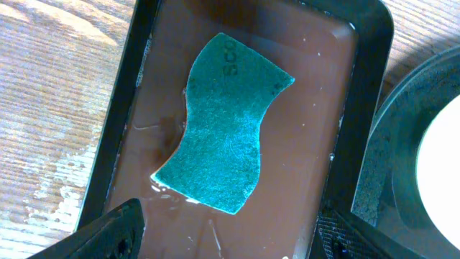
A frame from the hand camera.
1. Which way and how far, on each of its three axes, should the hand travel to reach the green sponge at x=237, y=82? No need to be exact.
right 0.00 m, up 0.03 m and forward 0.09 m
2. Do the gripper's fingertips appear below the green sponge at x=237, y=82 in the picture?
yes
